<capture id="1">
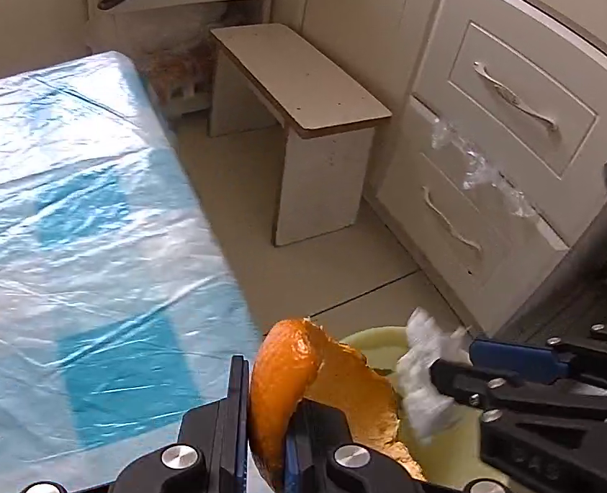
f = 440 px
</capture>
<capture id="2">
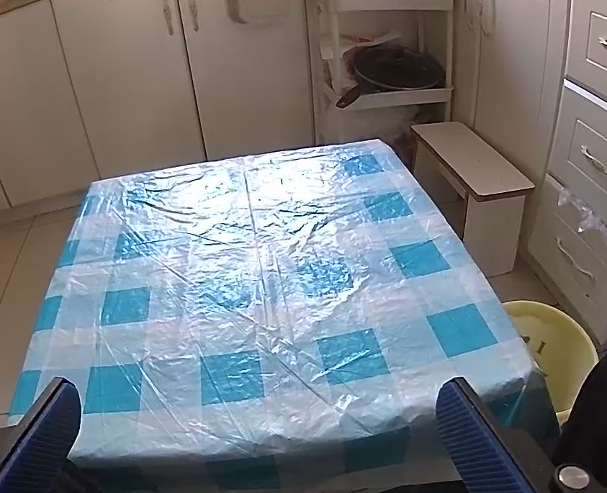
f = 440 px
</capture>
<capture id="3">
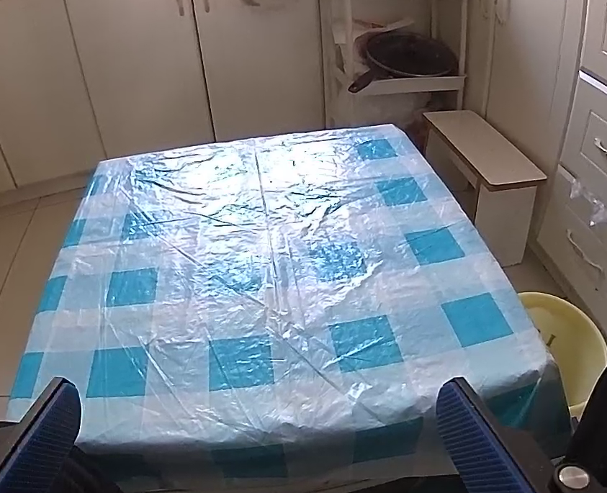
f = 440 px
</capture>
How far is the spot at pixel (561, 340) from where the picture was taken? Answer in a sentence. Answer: From the viewpoint of this photo, the spot at pixel (561, 340) is 643 mm away.
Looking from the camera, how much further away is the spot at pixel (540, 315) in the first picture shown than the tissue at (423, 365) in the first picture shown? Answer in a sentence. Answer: Compared with the tissue at (423, 365) in the first picture shown, the spot at pixel (540, 315) in the first picture shown is farther from the lens by 592 mm.
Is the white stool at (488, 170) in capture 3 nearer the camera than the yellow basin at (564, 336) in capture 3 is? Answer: no
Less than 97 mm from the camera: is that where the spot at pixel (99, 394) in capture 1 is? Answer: no
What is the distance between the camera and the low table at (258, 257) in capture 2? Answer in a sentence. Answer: The estimated depth of the low table at (258, 257) in capture 2 from the camera is 514 mm.
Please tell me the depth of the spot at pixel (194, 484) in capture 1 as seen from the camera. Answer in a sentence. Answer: Relative to the camera, the spot at pixel (194, 484) in capture 1 sits at a depth of 74 mm.
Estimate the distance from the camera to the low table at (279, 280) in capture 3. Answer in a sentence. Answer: The photo places the low table at (279, 280) in capture 3 at a depth of 452 mm.
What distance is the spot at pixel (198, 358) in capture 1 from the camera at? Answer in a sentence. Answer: The camera is separated from the spot at pixel (198, 358) in capture 1 by 184 mm.
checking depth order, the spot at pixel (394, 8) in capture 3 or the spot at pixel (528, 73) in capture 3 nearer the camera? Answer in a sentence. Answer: Looking at the spot at pixel (394, 8) in capture 3 and the spot at pixel (528, 73) in capture 3, the camera sits closer to the spot at pixel (528, 73) in capture 3.
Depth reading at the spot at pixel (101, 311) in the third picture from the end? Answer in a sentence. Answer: The photo places the spot at pixel (101, 311) in the third picture from the end at a depth of 191 mm.
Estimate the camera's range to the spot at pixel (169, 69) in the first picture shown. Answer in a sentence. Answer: Measured from the camera, the spot at pixel (169, 69) in the first picture shown is 871 mm away.
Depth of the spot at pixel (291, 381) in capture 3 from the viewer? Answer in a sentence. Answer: In camera coordinates, the spot at pixel (291, 381) in capture 3 has a depth of 354 mm.
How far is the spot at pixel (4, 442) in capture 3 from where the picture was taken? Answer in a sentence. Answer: Relative to the camera, the spot at pixel (4, 442) in capture 3 sits at a depth of 73 mm.
